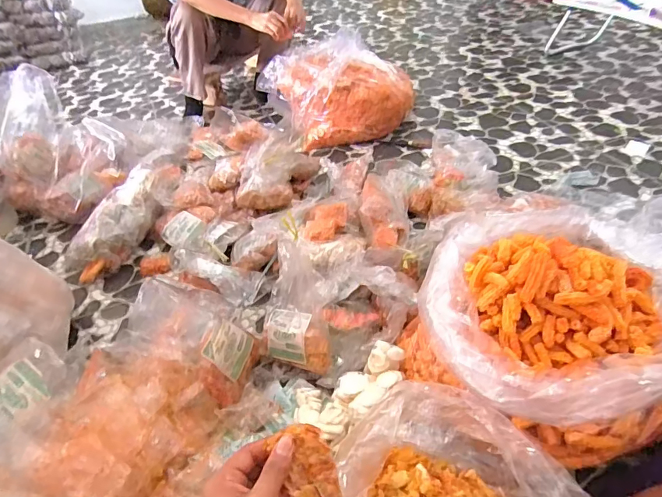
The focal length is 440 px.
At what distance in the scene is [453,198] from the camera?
1.04 meters

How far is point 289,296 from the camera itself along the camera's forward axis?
799 millimetres

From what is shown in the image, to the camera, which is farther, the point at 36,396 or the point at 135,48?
the point at 135,48

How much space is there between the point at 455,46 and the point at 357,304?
1.66 metres

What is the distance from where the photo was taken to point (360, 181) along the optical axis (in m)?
1.11

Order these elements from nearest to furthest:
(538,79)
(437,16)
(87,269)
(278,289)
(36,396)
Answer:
1. (36,396)
2. (278,289)
3. (87,269)
4. (538,79)
5. (437,16)

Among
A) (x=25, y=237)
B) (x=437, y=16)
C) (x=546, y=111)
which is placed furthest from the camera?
(x=437, y=16)

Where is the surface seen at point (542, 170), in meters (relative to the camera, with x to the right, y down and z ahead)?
(0.589, -0.216, 1.221)

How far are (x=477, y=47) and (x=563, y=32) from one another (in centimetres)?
37.4

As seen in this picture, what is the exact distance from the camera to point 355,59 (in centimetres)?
136.9

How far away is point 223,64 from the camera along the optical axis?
176.0cm

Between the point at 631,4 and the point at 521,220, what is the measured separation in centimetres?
122.7

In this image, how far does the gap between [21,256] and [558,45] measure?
2.09m

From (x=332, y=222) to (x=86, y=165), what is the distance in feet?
2.57

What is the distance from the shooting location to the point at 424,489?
1.600ft

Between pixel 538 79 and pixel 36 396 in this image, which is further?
pixel 538 79

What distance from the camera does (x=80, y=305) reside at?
102.6cm

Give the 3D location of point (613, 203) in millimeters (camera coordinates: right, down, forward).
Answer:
(698, -111, 1083)

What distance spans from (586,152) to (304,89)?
852 millimetres

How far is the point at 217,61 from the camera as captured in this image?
1732 mm

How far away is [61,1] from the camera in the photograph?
2.11 metres

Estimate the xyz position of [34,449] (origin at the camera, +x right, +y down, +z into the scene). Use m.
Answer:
(-0.385, 0.261, 0.569)

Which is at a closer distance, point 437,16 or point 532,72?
point 532,72
